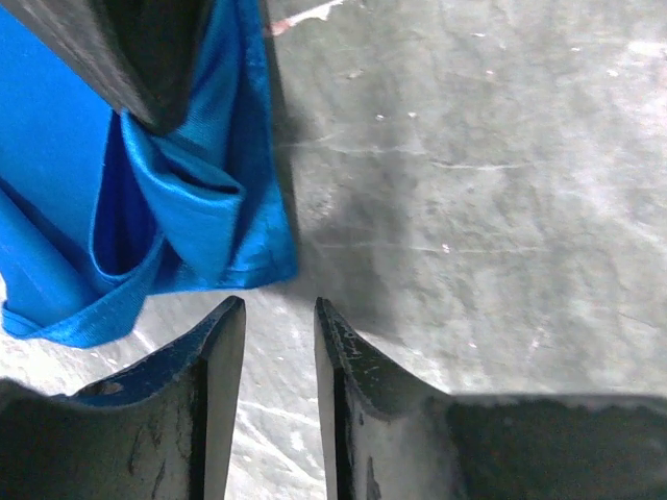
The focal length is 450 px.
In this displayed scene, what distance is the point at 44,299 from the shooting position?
148mm

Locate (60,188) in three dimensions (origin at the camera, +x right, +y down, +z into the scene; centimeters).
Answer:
(-9.6, -2.2, 15.0)

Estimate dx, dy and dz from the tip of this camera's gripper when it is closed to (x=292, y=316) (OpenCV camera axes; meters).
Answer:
(0.004, 0.005, 0.010)

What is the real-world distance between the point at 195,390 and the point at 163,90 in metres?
0.069

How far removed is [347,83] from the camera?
127mm

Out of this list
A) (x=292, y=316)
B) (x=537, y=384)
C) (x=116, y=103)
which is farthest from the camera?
(x=292, y=316)

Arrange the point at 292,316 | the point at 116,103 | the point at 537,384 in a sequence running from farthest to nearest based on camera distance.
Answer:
the point at 292,316
the point at 537,384
the point at 116,103

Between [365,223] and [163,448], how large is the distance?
92 mm

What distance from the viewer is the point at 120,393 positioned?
69mm

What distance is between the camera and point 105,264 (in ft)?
0.442

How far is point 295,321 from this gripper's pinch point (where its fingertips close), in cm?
1.3

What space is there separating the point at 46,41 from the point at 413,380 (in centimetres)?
9.9

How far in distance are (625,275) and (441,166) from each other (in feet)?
0.179

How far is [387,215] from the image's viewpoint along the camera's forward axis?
136 millimetres

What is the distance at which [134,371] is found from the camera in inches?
3.26

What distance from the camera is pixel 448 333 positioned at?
141 millimetres

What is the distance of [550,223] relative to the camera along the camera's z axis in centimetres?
12.2

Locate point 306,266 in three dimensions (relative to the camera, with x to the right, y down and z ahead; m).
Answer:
(-0.009, 0.005, 0.150)

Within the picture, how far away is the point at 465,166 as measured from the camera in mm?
124

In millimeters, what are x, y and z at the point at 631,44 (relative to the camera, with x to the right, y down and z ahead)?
(66, -46, 105)

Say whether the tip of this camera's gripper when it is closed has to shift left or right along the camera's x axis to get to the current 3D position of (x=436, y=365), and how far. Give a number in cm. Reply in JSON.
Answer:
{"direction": "right", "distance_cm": 5.1}

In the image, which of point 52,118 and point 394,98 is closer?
point 394,98

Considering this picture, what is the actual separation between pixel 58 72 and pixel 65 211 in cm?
4.7

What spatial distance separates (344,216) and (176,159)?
0.053 m

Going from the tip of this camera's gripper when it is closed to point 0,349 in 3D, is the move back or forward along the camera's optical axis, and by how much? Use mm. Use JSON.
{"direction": "forward", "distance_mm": 79}

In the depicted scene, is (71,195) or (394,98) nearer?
(394,98)

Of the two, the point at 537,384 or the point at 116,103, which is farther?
the point at 537,384
